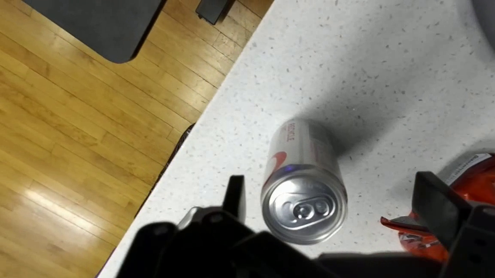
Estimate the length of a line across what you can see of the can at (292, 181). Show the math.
Physical size ≈ 5.0 cm
Opposite edges: (264, 181), (342, 181)
Apparent size = 342 − 264 = 78 px
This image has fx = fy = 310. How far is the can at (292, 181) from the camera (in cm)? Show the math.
Distance = focal length × physical size / apparent size = 310 × 5.0 / 78 = 19.9 cm
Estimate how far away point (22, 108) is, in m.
1.25
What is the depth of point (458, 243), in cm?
8.8
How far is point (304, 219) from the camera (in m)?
0.20
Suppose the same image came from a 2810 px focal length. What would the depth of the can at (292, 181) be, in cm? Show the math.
Distance = focal length × physical size / apparent size = 2810 × 5.0 / 78 = 180.1 cm
